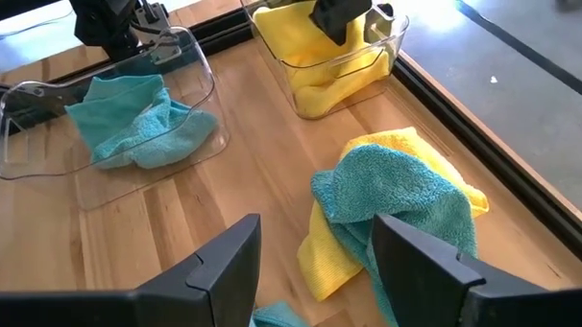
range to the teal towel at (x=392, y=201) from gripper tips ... 195 mm
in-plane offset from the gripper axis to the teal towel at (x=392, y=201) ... right by 81 mm, down by 70 mm
